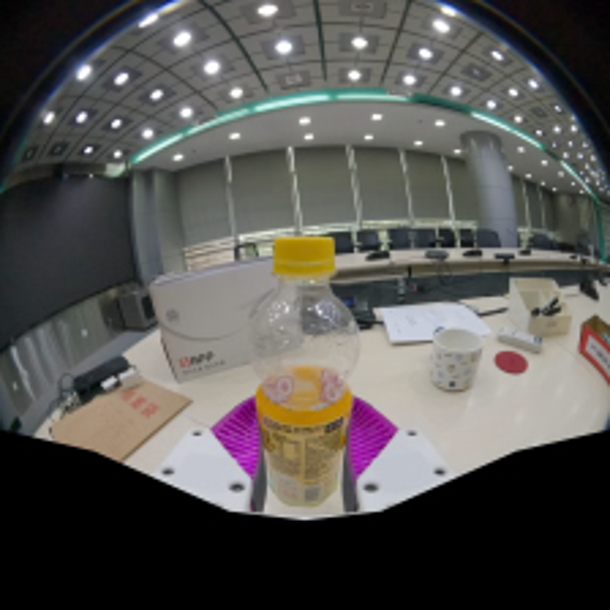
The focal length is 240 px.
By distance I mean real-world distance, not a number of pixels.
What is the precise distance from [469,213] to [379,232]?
3052 mm

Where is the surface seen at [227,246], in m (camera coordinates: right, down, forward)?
(-1.722, -1.277, 4.966)

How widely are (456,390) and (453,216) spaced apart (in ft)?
21.567

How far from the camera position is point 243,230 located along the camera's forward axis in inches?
193.28

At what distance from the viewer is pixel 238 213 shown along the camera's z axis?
15.746 feet

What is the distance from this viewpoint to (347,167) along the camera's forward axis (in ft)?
15.430

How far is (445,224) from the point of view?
17.085ft

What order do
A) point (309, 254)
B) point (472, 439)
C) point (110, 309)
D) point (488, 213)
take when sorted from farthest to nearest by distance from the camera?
point (488, 213) → point (110, 309) → point (472, 439) → point (309, 254)

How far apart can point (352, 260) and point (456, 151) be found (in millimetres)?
5263

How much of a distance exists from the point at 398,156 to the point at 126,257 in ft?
20.599

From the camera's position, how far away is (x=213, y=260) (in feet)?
16.490

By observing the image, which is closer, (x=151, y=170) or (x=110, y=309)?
(x=110, y=309)

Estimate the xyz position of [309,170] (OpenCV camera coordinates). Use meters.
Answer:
(0.082, -2.956, 4.668)

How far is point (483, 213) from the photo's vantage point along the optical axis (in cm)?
331.9

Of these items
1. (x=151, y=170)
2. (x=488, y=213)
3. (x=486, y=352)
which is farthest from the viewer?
(x=151, y=170)

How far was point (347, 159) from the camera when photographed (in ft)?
15.223

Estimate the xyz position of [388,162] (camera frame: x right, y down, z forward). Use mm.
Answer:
(1975, -3398, 4699)

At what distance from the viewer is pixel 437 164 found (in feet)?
15.485

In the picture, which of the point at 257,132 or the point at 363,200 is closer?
the point at 257,132

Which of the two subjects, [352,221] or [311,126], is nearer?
[311,126]

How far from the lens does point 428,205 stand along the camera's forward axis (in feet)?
16.576

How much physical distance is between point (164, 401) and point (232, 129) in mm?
4132

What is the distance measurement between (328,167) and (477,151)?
3.353m
